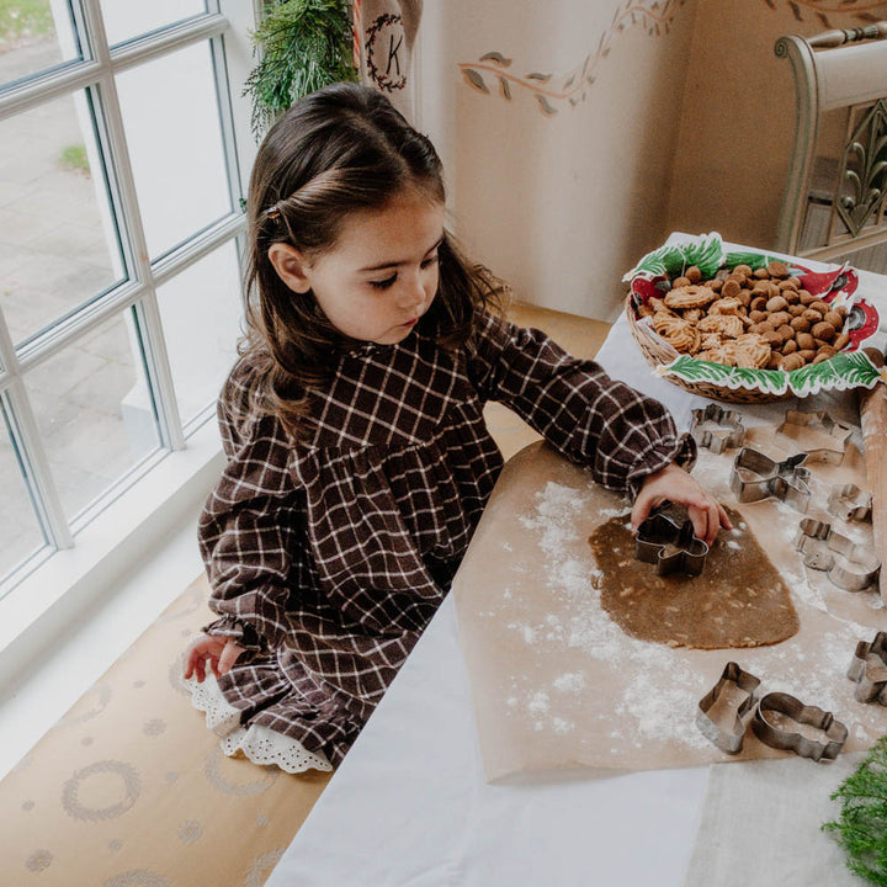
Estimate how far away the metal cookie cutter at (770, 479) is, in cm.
101.8
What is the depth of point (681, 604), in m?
0.88
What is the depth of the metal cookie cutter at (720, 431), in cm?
112.6
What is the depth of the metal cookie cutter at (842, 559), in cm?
92.6
